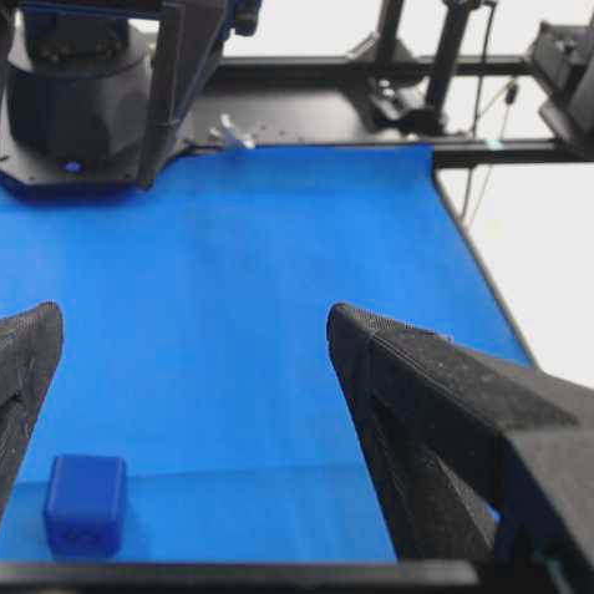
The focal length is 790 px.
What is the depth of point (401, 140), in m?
0.758
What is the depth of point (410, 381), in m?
0.116
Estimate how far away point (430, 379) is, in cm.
11.1
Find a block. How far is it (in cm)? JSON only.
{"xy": [87, 503], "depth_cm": 42.3}
